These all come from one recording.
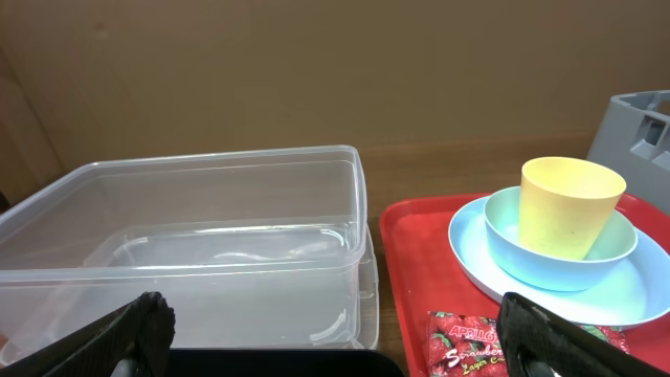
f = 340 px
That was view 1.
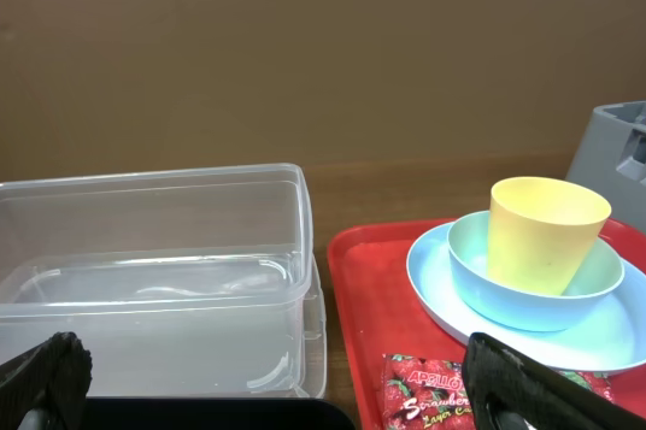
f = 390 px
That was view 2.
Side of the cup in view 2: right.
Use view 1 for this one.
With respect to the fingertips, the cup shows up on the right side of the frame.
